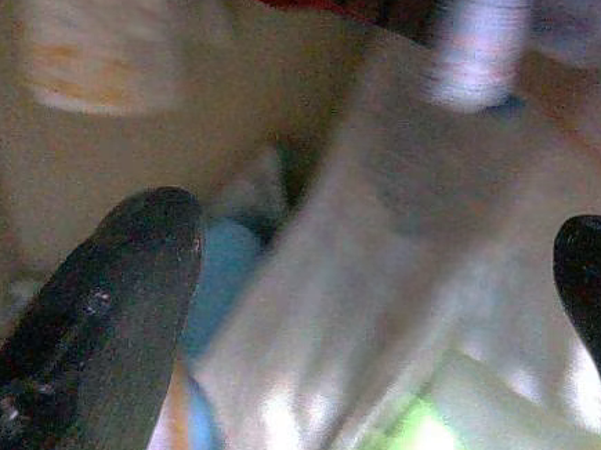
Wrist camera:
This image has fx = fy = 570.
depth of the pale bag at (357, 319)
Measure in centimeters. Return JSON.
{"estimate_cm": 41}

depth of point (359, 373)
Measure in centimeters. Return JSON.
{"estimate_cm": 40}

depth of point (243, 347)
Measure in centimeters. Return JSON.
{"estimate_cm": 48}

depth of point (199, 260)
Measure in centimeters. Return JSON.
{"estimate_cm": 11}

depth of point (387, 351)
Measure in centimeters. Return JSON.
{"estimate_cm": 37}

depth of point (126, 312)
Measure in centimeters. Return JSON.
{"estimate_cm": 7}

